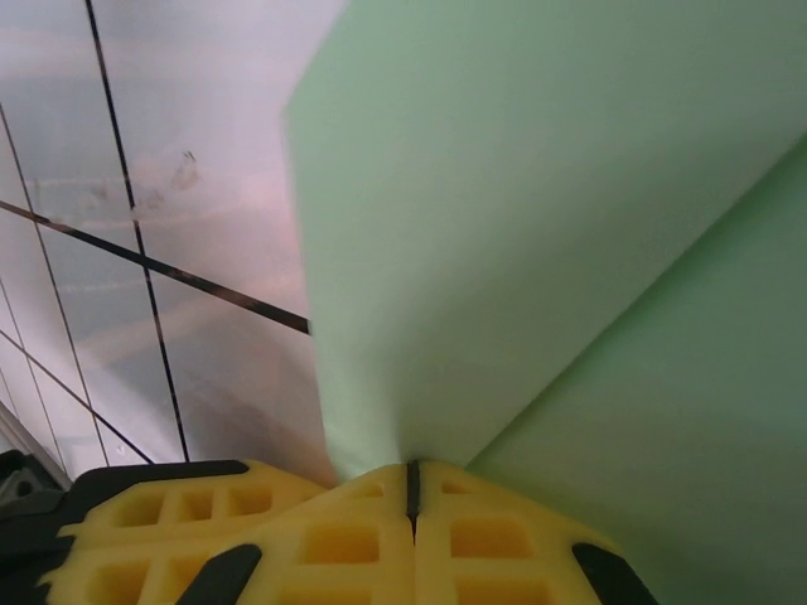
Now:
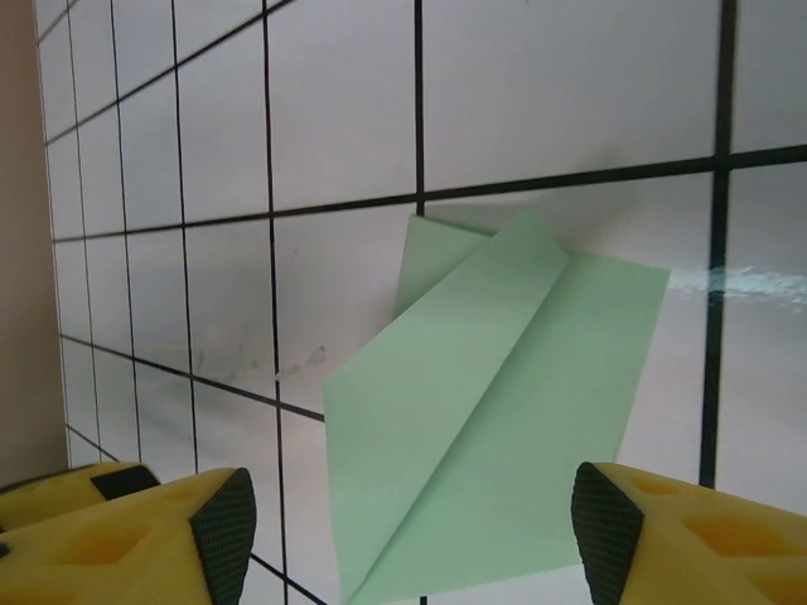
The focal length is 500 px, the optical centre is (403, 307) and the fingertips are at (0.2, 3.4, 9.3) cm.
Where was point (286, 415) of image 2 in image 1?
[157, 279]
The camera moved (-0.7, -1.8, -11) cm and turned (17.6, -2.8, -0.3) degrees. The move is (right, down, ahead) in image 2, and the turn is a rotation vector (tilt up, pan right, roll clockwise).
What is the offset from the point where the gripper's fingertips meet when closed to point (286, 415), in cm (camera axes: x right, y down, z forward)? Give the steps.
In image 1: (157, 279)
Lens distortion: small
Corrected for the turn = (157, 279) rotated by (-17.6, 2.8, 0.3) degrees = (180, 433)
Disparity in x = 180 − 286 = -106 px
Pixels from centre = 180 − 403 = -223 px
Depth = (focal length × move right − pixels from centre × move ahead) / disparity = (500 × (-0.7) − (-223) × (-11)) / (-106) = (-350 − 2453) / (-106) = -2803 / (-106) = 26.4 cm
Right of the camera = (x − centre x) × depth / focal length = (286 − 403) × 26.4 / 500 = -6.2 cm
Down from the camera = (y − centre y) × depth / focal length = (415 − 307) × 26.4 / 500 = 5.7 cm
Offset = (right, down, depth) − fingertips = (-6.2, 5.7, 26.4) − (0.2, 3.4, 9.3) = (-6.4, 2.3, 17.1) cm
Between the fingers? no
